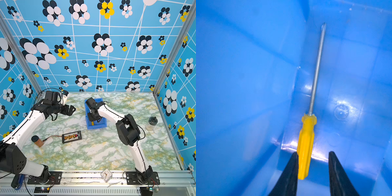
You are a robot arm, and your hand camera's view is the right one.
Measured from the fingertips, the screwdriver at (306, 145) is 33 millimetres away.
